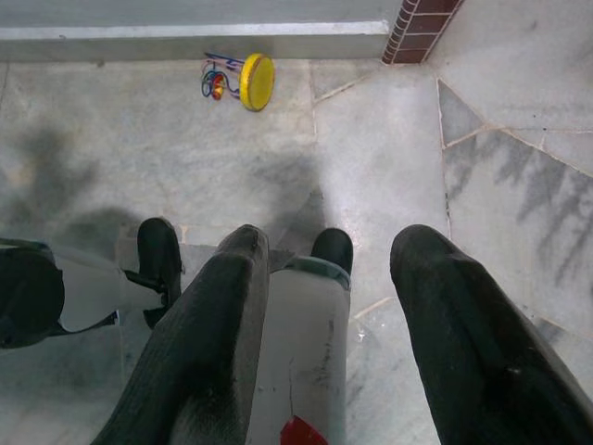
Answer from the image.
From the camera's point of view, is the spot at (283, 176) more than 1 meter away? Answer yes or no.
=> No.
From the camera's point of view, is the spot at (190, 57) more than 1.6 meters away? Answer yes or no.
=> No.
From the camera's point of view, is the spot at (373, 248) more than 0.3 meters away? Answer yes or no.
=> Yes.
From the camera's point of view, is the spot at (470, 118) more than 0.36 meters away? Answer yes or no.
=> Yes.
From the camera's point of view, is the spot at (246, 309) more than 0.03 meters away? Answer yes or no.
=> Yes.
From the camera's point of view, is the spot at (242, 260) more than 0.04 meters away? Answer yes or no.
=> Yes.
